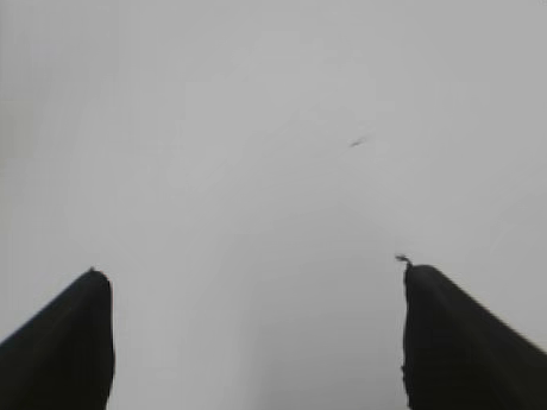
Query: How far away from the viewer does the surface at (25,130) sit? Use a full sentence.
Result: The distance from the camera to the surface at (25,130) is 428 mm.
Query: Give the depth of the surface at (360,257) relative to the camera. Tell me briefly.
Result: The scene depth at the surface at (360,257) is 357 mm.
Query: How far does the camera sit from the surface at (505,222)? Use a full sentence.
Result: The surface at (505,222) lies at roughly 363 mm from the camera.
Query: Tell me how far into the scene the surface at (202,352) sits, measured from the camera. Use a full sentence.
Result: The distance between the lens and the surface at (202,352) is 333 mm.
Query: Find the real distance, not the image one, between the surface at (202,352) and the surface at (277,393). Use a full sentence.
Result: As the crow flies, the surface at (202,352) to the surface at (277,393) is 48 mm.
